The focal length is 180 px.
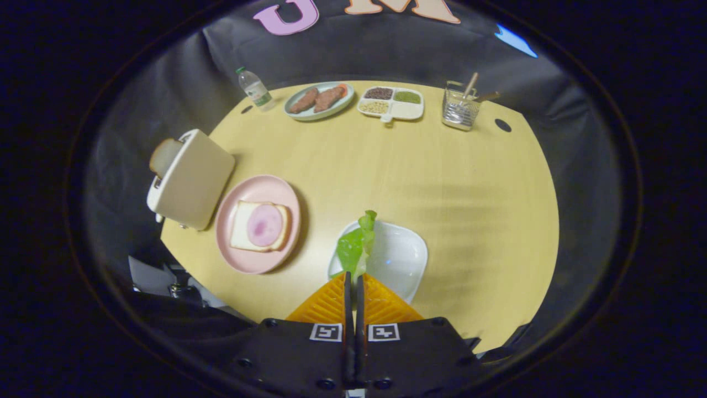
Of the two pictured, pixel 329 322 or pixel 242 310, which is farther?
pixel 242 310

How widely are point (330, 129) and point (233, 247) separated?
365 millimetres

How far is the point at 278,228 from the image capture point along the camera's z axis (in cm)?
28.3

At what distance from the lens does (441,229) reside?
266 millimetres

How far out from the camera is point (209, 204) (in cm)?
33.3

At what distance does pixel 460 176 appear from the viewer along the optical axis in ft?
0.978

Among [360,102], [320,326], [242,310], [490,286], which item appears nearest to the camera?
[320,326]

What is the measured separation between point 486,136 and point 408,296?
437 millimetres

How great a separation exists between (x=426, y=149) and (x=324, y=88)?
1.357 ft

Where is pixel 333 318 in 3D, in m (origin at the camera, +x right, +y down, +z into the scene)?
(-0.013, 0.070, 0.081)

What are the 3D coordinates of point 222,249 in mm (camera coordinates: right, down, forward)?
(-277, 100, 287)

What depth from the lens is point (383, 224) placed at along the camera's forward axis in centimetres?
28.0

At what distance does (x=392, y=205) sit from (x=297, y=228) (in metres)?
0.160

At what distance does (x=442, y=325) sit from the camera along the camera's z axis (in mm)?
60

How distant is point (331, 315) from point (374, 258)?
185mm

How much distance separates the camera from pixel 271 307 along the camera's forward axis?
25.0cm

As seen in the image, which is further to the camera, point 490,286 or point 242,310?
point 242,310

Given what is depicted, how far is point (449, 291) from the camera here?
224 millimetres

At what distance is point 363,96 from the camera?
407 millimetres

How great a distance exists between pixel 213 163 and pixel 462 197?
1.764 feet

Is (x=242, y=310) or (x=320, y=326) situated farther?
(x=242, y=310)

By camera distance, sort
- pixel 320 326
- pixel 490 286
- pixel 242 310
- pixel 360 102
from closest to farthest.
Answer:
pixel 320 326
pixel 490 286
pixel 242 310
pixel 360 102

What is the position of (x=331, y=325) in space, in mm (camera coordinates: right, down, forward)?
(-13, 64, 67)
